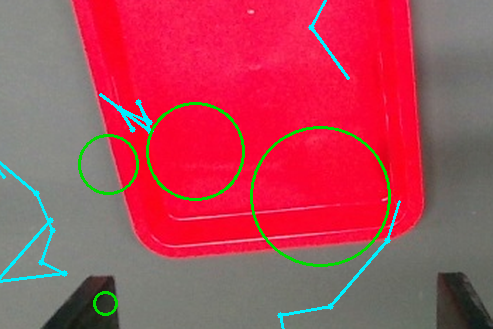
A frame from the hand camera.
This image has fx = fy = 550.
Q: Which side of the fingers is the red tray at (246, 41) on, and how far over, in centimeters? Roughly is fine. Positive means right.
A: -5
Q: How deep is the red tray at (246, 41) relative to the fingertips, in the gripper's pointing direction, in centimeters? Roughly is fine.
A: 31
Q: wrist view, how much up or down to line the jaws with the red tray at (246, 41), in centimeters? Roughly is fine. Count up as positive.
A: +9
